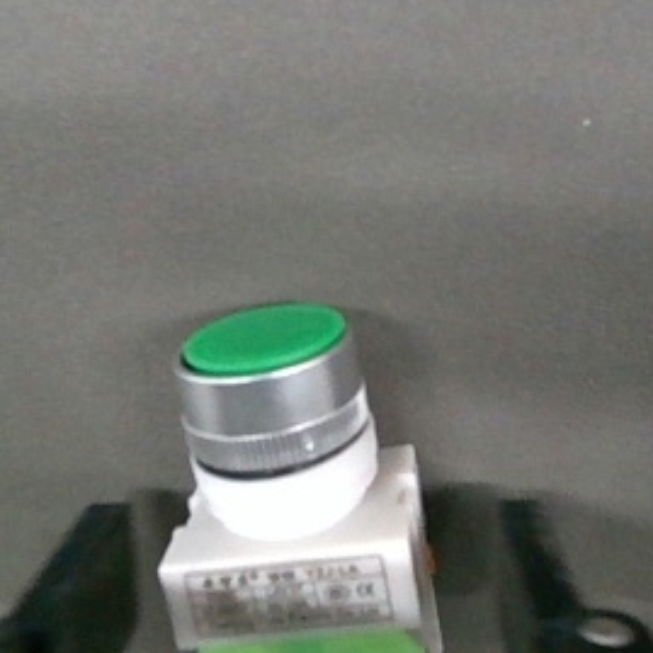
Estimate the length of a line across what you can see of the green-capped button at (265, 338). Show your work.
Real size ≈ 2.4 cm
Edges: (182, 356), (344, 323)
Size in the image = √((344 - 182)² + (356 - 323)²) = 165 px
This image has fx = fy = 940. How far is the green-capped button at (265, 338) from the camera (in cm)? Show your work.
Distance = focal length · real size / size in the image = 940 · 2.4 / 165 = 13.7 cm
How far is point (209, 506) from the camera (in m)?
0.139
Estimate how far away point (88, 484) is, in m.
0.163
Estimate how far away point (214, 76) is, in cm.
14.4
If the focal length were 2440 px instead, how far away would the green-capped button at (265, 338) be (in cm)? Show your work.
Distance = focal length · real size / size in the image = 2440 · 2.4 / 165 = 35.5 cm
